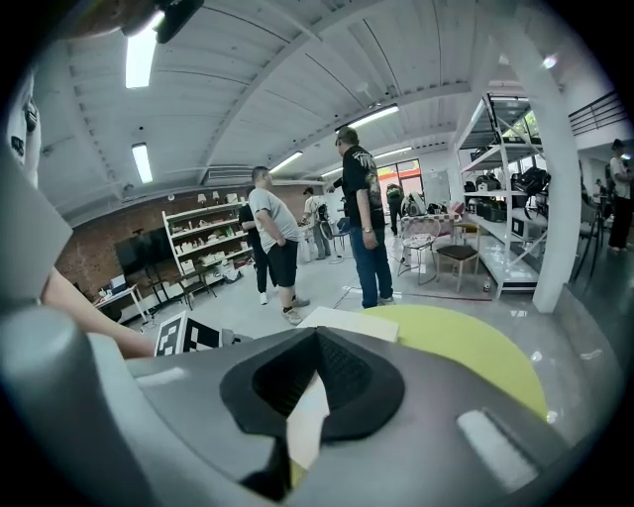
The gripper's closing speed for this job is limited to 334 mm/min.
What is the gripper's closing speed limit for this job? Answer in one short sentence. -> The closing speed limit is 334 mm/min.
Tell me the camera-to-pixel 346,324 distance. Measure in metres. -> About 0.37m.
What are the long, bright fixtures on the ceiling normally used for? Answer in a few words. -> Lighting the room
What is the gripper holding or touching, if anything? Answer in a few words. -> A flat, pale piece
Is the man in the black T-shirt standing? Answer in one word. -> Yes
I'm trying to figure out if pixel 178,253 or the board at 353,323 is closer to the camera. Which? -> The board at 353,323.
